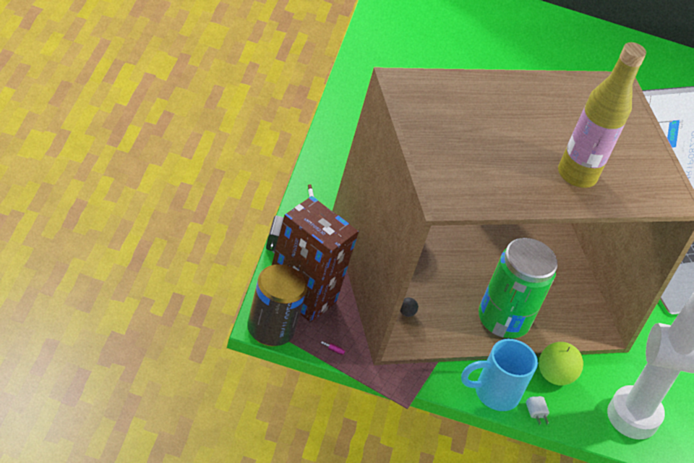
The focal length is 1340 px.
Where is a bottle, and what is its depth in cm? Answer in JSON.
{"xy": [601, 121], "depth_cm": 183.5}
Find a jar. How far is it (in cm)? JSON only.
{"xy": [517, 288], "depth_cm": 203.0}
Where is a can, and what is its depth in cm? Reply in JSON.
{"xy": [277, 304], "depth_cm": 194.9}
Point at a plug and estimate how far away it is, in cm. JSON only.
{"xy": [335, 348], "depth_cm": 203.3}
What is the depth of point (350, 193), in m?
2.131
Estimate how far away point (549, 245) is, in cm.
228.2
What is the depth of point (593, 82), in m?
2.099
